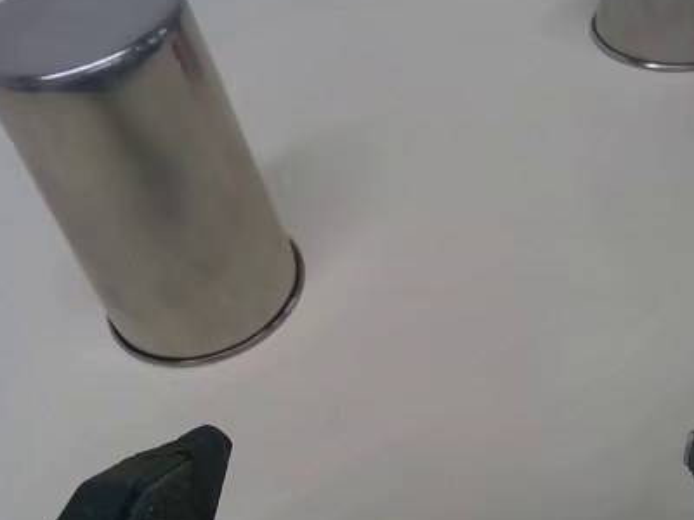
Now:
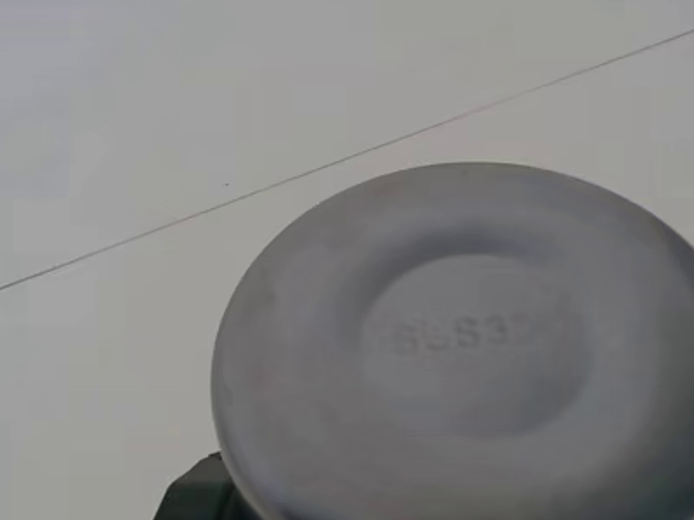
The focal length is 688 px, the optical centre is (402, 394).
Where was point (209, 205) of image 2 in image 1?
hidden
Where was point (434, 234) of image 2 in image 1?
out of view
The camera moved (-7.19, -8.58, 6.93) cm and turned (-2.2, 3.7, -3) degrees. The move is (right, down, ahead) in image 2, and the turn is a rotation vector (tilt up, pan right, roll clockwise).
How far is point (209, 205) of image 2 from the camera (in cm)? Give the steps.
Same point in image 1: hidden, so can't triangulate
Estimated depth: about 18.5 cm
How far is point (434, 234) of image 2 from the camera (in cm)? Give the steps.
Same point in image 1: out of view, so can't triangulate
Estimated depth: about 7.0 cm
